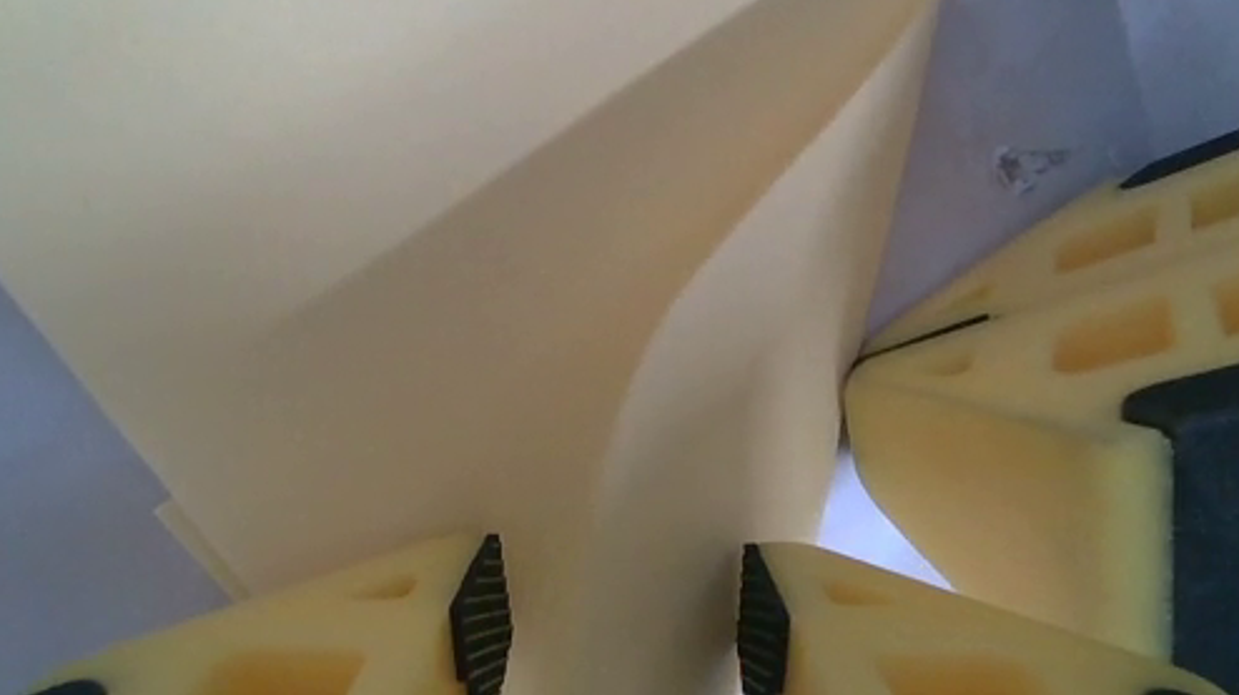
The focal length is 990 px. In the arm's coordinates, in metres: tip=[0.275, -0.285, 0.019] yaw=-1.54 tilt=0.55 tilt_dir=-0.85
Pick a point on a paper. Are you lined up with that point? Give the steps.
Paper: pixel (392, 23)
Going straight down, the gripper lands at: (609, 575)
Offset right in the picture ~ -0.019 m
Offset up in the picture ~ 0.052 m
Picture right, in the arm's axes = (cos(yaw), sin(yaw)) = (cos(-1.54), sin(-1.54)) = (0.031, -1.000)
Picture up, in the arm's axes = (-sin(yaw), cos(yaw)) = (1.000, 0.031)
Move = offset right * picture right + offset up * picture up = -0.019 * (0.031, -1.000) + 0.052 * (1.000, 0.031) = (0.051, 0.021) m
Goal = tip + move = (0.275, -0.285) + (0.051, 0.021) = (0.326, -0.264) m
Distance to move = sqrt(0.051**2 + 0.021**2) = 0.055 m
Lined up (within 0.02 m)? 0.055 >= 0.02, so no
